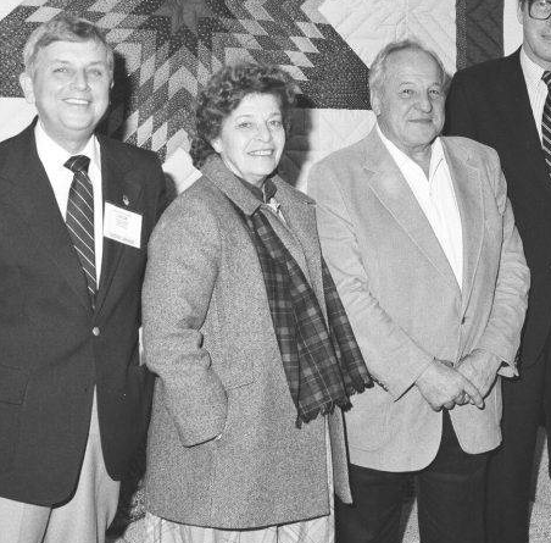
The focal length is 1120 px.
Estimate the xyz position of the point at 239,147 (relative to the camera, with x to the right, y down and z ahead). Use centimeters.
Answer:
(-7, -26, 234)

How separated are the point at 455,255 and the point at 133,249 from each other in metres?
0.75

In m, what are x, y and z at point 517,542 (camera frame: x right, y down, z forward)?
(0.60, 0.67, 2.73)

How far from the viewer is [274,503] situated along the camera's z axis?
230 cm

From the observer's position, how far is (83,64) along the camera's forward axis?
2227 millimetres

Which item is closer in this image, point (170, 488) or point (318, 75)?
point (170, 488)

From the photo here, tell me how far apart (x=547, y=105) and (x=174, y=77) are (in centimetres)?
111

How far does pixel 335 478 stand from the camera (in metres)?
2.45

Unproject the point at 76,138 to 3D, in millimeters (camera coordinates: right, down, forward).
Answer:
(-395, -266, 2265)

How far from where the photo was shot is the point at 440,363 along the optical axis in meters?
2.47

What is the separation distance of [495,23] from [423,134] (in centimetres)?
124

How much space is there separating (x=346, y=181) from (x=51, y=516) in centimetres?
96

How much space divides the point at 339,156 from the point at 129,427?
2.60ft

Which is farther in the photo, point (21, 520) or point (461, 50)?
point (461, 50)

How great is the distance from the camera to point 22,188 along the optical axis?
219 centimetres

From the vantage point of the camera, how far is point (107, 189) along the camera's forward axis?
231 cm

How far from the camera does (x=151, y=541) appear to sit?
2386 mm

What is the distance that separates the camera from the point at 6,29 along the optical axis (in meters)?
3.15

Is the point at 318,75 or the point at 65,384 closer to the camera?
the point at 65,384

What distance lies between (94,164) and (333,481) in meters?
0.85

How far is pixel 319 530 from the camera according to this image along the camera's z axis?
2.40 metres
